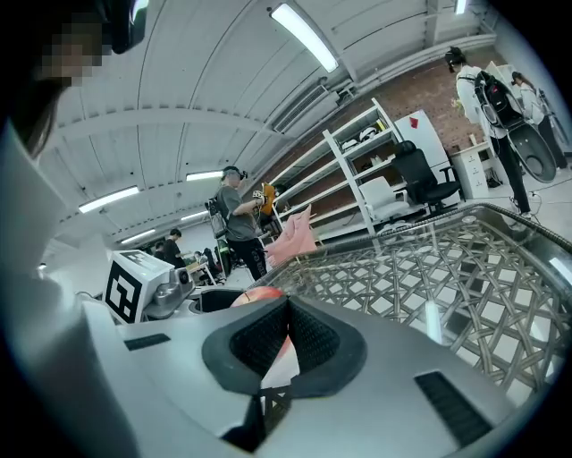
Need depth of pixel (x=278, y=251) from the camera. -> 143.9 cm
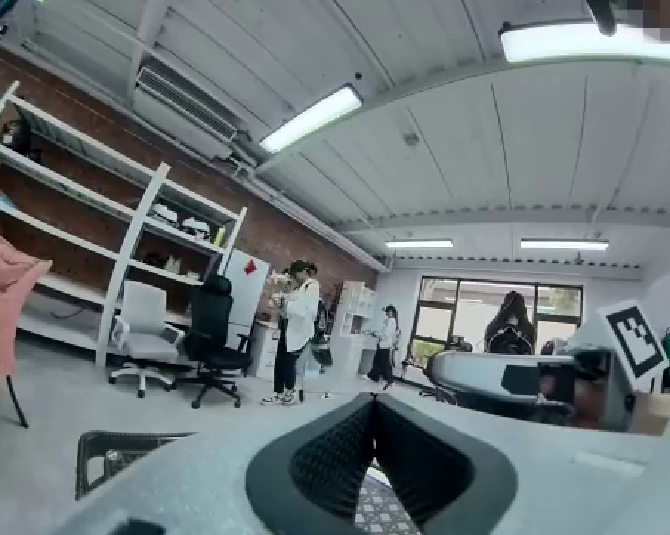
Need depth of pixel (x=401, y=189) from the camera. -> 292.2 cm
